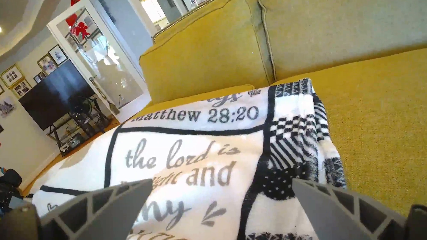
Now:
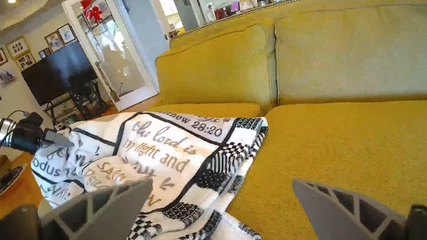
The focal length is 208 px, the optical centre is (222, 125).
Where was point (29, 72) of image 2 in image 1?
[27, 99]
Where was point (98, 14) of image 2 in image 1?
[84, 29]
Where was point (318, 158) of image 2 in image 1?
[333, 129]
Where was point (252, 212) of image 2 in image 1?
hidden
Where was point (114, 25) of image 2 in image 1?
[103, 38]
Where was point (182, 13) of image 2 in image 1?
[169, 15]
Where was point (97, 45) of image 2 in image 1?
[91, 62]
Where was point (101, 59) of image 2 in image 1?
[96, 75]
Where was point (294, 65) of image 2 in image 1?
[286, 33]
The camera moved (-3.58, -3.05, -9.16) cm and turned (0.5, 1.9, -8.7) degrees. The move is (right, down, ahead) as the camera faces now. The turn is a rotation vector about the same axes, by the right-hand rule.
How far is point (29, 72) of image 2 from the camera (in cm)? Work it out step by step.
In image 1: (27, 99)
Lens distortion: too large to triangulate
Estimated depth: about 359.3 cm
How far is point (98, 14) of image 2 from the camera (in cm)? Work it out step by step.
In image 1: (84, 29)
Lens distortion: too large to triangulate
Estimated depth: about 310.0 cm
